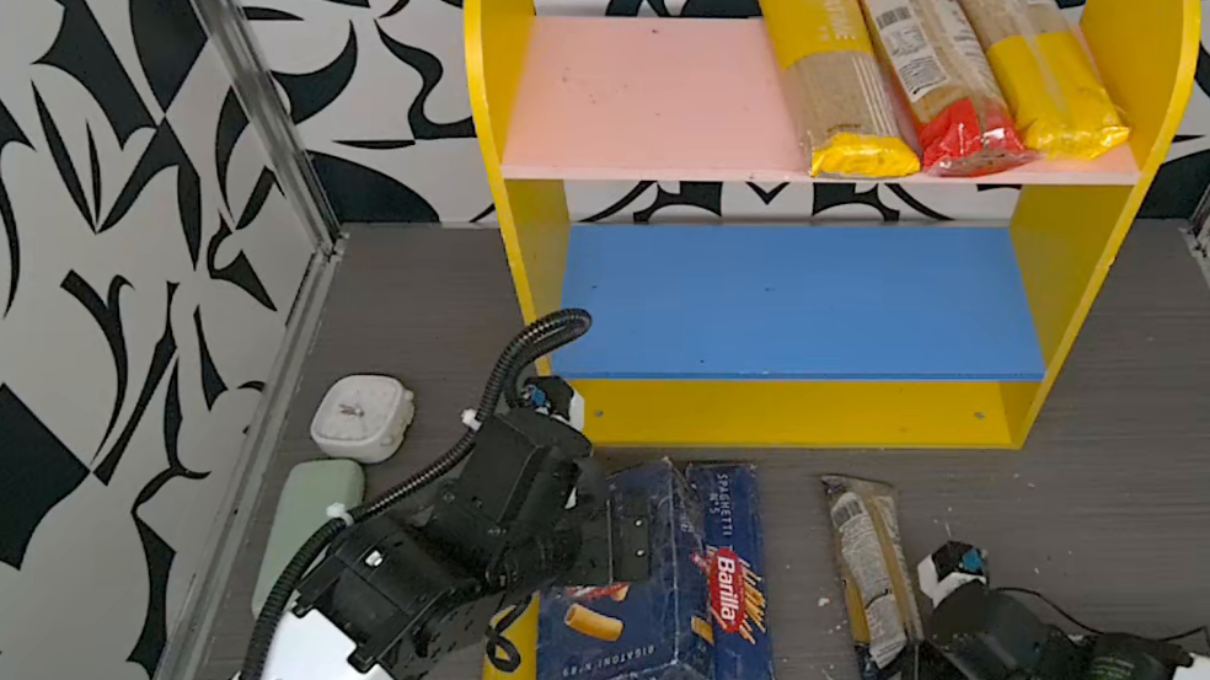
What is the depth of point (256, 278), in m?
1.123
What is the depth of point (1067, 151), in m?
0.699
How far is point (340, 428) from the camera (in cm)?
100.2
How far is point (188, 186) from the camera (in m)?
0.984
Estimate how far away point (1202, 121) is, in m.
1.135
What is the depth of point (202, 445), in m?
1.004
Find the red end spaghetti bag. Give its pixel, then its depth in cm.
(942, 71), 72.9 cm
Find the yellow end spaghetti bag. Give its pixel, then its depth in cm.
(1060, 95), 71.9 cm
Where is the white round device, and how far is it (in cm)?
(358, 417), 100.1 cm
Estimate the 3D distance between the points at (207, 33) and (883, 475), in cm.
87.9
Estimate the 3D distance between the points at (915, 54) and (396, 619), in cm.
55.8
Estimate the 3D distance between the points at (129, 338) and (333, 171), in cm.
38.7
